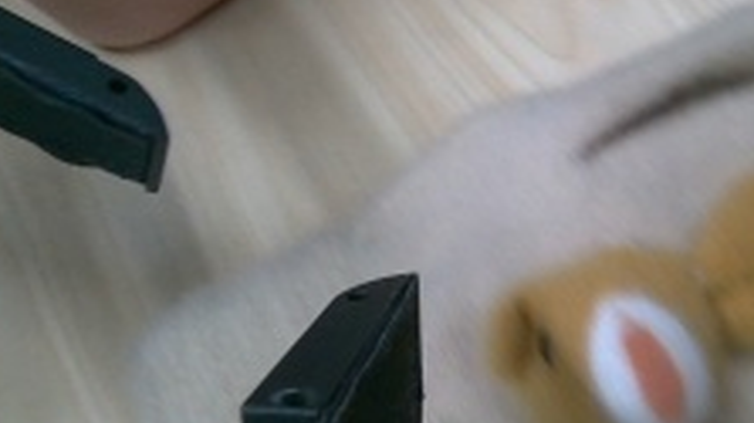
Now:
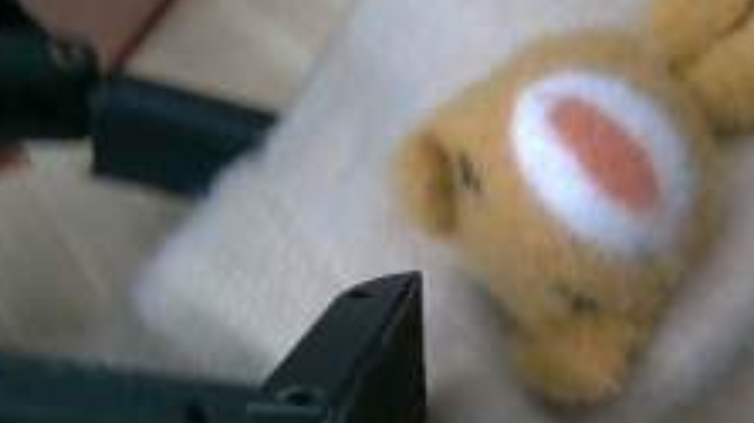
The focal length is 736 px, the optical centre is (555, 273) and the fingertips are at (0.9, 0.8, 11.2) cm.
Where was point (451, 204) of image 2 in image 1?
[524, 362]
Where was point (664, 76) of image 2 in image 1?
[703, 302]
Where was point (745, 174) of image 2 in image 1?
[743, 388]
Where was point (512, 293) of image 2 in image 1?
out of view
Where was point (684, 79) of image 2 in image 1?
[717, 308]
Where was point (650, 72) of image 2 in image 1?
[693, 298]
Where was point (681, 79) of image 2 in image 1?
[714, 307]
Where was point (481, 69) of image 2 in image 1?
[564, 242]
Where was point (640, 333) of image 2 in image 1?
out of view
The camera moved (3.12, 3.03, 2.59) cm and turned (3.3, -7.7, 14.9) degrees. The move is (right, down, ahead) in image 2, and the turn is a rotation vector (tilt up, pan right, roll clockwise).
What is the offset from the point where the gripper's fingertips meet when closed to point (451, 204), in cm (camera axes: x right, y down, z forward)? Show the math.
Same point in image 1: (524, 362)
Lens distortion: small
With the camera's turn undone = (524, 362) rotated by (-3.3, 7.7, -14.9) degrees = (652, 398)
Disparity in x = 652 - 451 = 201 px
Pixels from centre = 652 - 555 = 97 px
Depth = (focal length · move right - pixels from centre · move ahead) / disparity = (736 · 3.12 - 97 · 2.59) / 201 = (2296.32 - 251.23) / 201 = 2045.09 / 201 = 10.2 cm
Right of the camera = (x - centre x) · depth / focal length = (451 - 555) · 10.2 / 736 = -1.4 cm
Down from the camera = (y - centre y) · depth / focal length = (204 - 273) · 10.2 / 736 = -1.0 cm
Offset = (right, down, depth) - fingertips = (-1.4, -1.0, 10.2) - (0.9, 0.8, 11.2) = (-2.3, -1.8, -1.0) cm
Would closing now pinch that exact spot? no
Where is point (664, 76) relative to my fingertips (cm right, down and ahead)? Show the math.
Same point in image 1: (703, 302)
Lens distortion: small
With the camera's turn undone = (703, 302) rotated by (-3.3, 7.7, -14.9) degrees = (817, 292)
Disparity in y = 292 - 76 = 216 px
Pixels from centre = 292 - 273 = 19 px
Depth = (focal length · move down - pixels from centre · move ahead) / disparity = (736 · 3.03 - 19 · 2.59) / 216 = (2230.08 - 49.21) / 216 = 2180.87 / 216 = 10.1 cm
Right of the camera = (x - centre x) · depth / focal length = (664 - 555) · 10.1 / 736 = 1.5 cm
Down from the camera = (y - centre y) · depth / focal length = (76 - 273) · 10.1 / 736 = -2.7 cm
Offset = (right, down, depth) - fingertips = (1.5, -2.7, 10.1) - (0.9, 0.8, 11.2) = (0.6, -3.5, -1.1) cm
Would closing now pinch that exact spot? no
